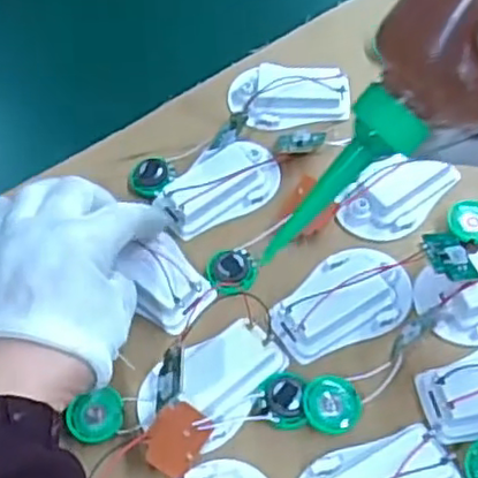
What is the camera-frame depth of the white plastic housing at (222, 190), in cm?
45.5
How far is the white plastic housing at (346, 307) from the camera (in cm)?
40.4
